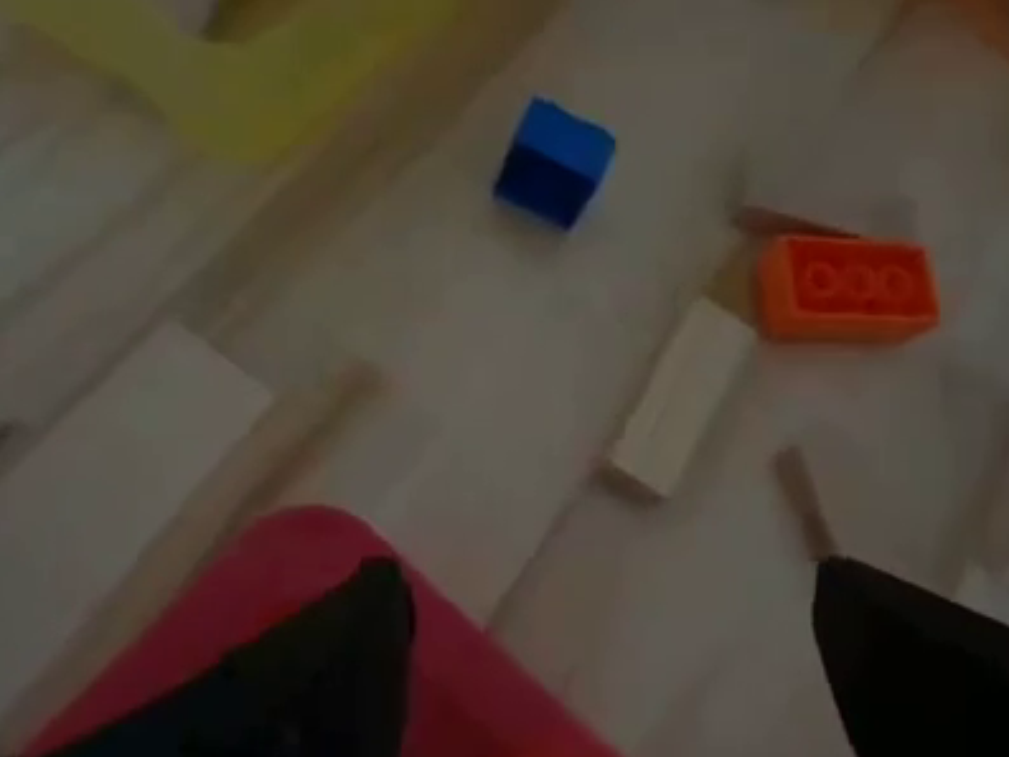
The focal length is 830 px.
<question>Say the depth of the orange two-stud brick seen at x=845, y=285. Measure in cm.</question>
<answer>29.7 cm</answer>
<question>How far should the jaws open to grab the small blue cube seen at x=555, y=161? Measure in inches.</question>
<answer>1.3 in</answer>
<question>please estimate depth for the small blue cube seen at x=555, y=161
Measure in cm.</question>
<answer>26.7 cm</answer>
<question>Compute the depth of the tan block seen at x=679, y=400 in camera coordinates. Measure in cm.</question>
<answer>27.8 cm</answer>
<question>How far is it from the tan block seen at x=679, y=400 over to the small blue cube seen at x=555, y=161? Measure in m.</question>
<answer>0.088 m</answer>
